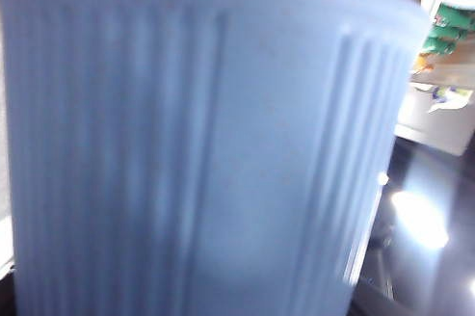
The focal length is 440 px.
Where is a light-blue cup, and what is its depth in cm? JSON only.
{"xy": [201, 103], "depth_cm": 5.7}
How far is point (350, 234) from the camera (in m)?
0.070
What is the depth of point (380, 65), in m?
0.062
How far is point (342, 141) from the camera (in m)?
0.063
